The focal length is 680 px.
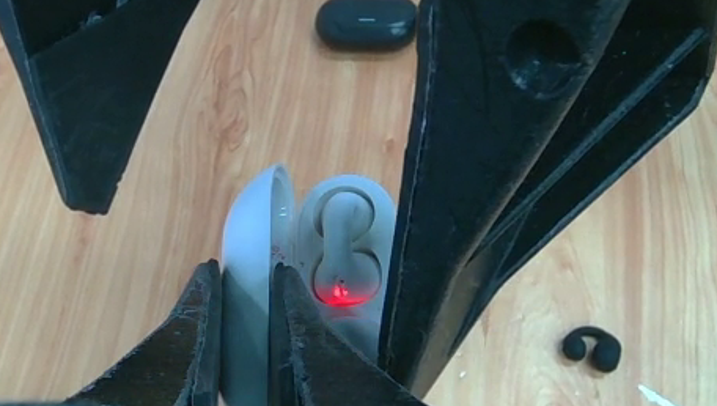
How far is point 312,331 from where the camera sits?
0.10 m

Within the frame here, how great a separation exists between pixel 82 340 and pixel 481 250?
0.32 m

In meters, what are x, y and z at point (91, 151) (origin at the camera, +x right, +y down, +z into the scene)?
(-0.066, -0.013, 0.160)

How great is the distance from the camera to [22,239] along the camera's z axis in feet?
1.31

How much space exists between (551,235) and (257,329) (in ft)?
0.19

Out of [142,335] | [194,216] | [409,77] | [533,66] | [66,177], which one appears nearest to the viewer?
[533,66]

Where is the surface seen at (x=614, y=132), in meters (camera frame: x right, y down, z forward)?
(0.044, -0.012, 0.128)

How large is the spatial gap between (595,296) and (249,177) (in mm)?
206

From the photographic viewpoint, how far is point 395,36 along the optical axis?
43.9cm

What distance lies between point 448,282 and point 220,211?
0.32m

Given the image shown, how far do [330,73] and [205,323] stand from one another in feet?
1.17

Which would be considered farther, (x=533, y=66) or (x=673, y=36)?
(x=673, y=36)

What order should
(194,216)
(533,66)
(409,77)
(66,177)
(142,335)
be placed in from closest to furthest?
(533,66), (66,177), (142,335), (194,216), (409,77)

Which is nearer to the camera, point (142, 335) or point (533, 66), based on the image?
point (533, 66)

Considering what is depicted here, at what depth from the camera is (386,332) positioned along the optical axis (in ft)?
0.39

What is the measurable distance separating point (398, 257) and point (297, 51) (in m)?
0.37

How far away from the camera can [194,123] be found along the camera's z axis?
43.4 cm

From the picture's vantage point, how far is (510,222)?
0.12 meters

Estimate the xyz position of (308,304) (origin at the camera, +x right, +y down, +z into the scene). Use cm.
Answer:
(-0.9, 1.7, 11.8)

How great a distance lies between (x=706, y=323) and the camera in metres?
0.38

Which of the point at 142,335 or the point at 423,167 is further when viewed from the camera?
the point at 142,335

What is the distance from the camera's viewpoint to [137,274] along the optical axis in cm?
39.1

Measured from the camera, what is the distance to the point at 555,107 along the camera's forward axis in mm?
79
